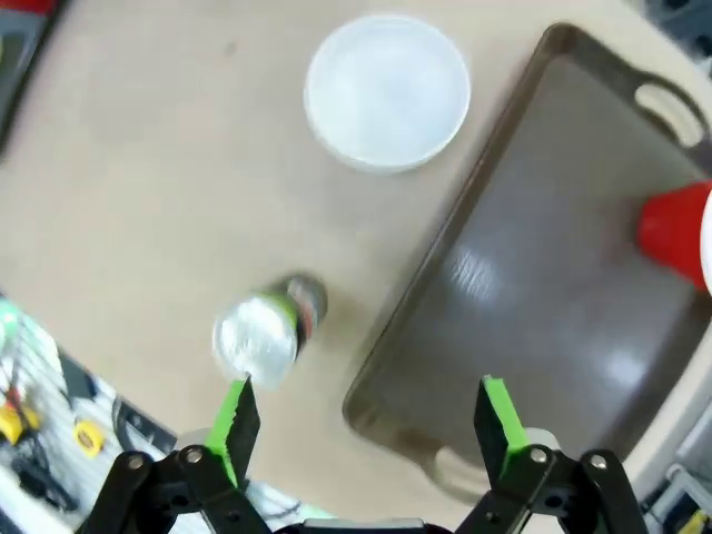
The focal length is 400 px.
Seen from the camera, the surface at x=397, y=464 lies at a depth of 35.8cm.
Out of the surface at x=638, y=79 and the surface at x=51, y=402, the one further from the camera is the surface at x=51, y=402.
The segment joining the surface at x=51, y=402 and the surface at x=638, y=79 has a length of 94.3cm.
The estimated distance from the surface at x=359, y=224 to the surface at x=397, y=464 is 22.8cm.
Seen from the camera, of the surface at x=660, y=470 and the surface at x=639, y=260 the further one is the surface at x=660, y=470.
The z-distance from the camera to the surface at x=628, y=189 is 29.6cm.
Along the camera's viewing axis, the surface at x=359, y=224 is 32.3cm out.
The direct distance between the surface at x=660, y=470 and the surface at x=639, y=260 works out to 171.0cm.
